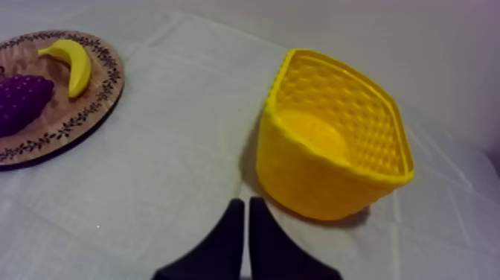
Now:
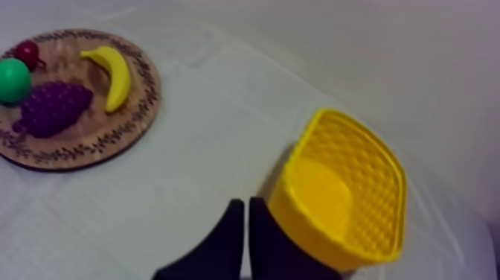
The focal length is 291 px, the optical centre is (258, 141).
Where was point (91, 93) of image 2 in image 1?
[52, 84]
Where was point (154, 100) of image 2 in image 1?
[117, 78]
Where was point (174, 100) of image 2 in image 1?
[139, 77]
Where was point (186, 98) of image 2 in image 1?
[151, 74]
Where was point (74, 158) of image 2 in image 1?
[40, 148]
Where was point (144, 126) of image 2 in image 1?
[110, 103]
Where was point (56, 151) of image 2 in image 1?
[21, 145]
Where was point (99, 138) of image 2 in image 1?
[64, 124]
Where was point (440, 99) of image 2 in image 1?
[410, 34]
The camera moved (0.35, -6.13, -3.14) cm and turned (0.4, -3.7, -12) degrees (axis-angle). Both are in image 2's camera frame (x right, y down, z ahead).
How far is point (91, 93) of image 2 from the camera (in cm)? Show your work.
Match in image 1: (52, 84)
Lens distortion: too large to triangulate
Depth by eye ≈ 36.1 cm
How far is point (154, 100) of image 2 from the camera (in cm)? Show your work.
Match in image 1: (117, 78)
Lens distortion: too large to triangulate
Depth by eye ≈ 41.5 cm
